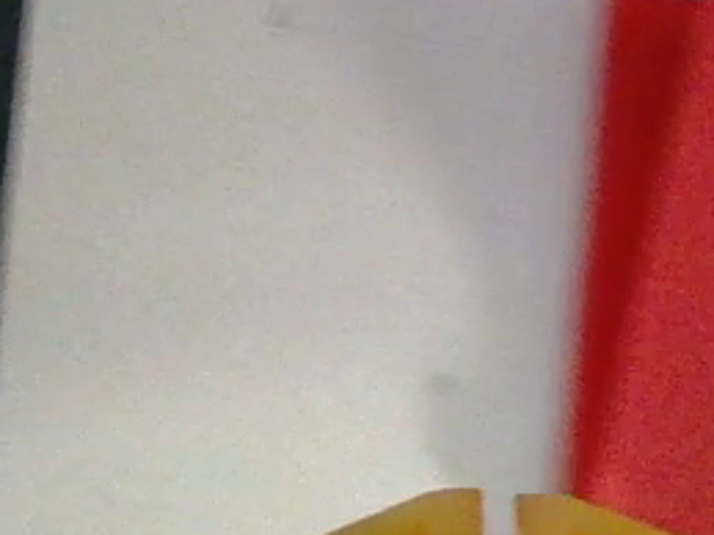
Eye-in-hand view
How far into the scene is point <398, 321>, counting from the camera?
approximately 14.3 centimeters
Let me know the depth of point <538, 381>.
approximately 15.5 centimeters
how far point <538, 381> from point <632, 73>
approximately 4.6 centimeters
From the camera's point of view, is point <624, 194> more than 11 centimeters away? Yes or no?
yes
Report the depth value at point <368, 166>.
approximately 13.7 centimeters
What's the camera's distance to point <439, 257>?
approximately 14.4 centimeters
